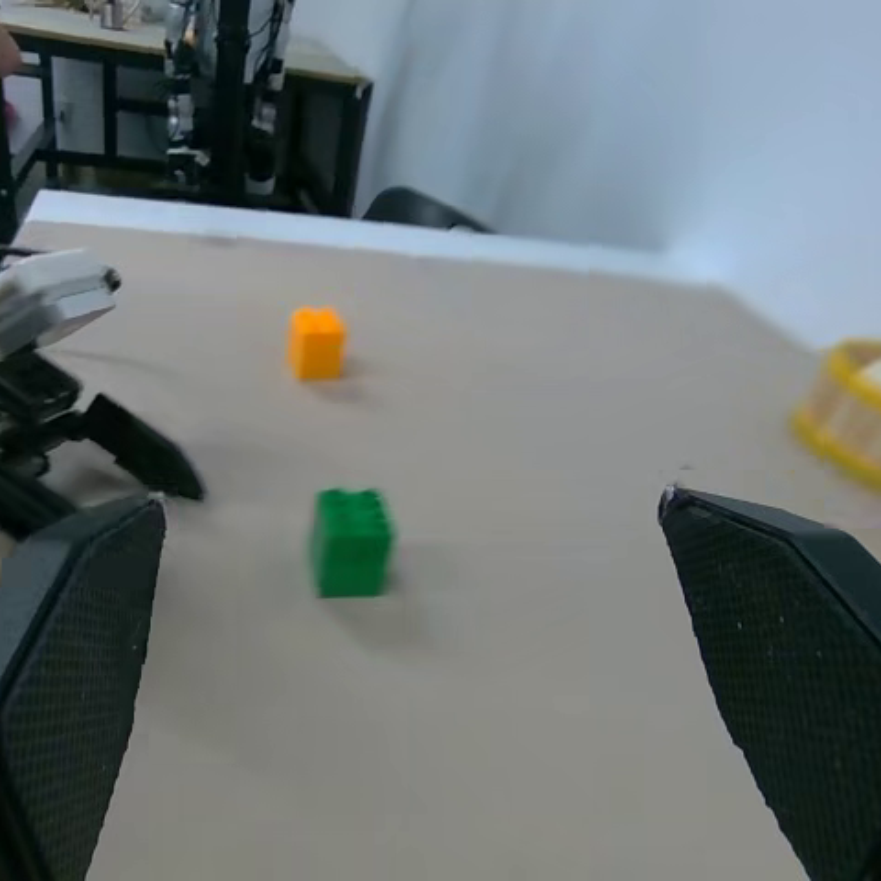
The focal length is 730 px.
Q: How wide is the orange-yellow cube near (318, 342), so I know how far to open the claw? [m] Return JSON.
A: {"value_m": 0.036}
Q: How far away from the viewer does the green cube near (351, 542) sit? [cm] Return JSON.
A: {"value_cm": 30.3}
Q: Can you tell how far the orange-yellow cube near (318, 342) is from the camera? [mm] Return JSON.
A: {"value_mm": 470}
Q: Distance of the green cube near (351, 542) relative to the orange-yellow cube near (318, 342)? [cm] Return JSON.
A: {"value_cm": 19.9}
